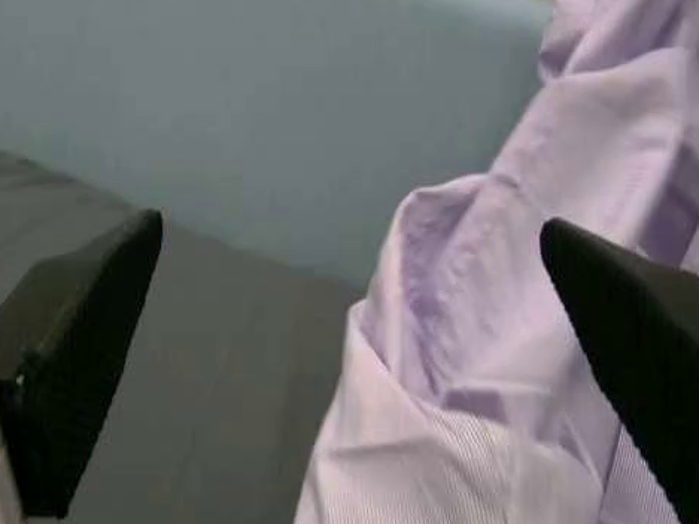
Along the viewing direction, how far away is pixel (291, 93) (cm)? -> approximately 68.9 cm
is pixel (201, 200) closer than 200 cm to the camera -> yep
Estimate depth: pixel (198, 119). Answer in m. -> approximately 0.710 m
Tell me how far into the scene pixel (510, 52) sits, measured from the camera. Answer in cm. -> approximately 65.5 cm
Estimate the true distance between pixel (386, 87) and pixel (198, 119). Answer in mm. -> approximately 282 mm
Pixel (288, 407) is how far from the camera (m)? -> approximately 0.496 m
